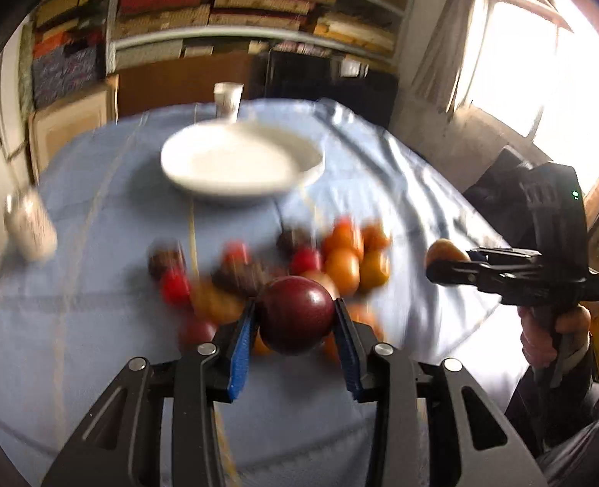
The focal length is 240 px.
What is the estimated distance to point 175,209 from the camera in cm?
26.9

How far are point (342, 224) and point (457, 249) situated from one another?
0.12m

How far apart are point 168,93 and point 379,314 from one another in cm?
141.8

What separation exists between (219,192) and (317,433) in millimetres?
261

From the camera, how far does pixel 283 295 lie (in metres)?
0.10

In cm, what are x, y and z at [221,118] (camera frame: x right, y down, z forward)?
(-19.5, -31.7, 51.6)

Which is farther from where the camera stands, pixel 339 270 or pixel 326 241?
pixel 326 241

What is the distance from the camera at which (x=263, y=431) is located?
0.12 metres

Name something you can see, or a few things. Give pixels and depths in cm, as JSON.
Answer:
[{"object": "dark red plum", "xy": [296, 314], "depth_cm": 10.2}, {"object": "blue tablecloth", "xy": [105, 301], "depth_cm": 16.7}, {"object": "white plate", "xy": [239, 162], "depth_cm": 36.4}]

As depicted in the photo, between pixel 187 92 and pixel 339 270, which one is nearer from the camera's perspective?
pixel 339 270

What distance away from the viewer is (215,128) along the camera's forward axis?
0.40 m

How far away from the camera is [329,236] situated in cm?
24.1

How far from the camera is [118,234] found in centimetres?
22.4

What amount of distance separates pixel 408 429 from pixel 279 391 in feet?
0.44

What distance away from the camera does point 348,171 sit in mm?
416

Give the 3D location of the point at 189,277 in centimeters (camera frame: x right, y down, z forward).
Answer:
(-10.6, 3.3, 21.0)

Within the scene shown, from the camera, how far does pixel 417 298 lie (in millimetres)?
231

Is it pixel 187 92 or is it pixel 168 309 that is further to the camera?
pixel 187 92
